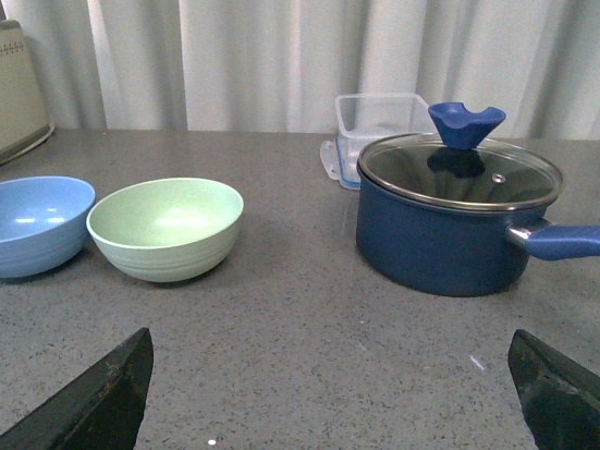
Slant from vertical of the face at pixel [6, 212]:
34°
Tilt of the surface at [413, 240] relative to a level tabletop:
86°
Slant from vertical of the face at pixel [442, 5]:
3°
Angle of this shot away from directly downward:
61°
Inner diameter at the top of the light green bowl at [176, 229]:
5.1 in
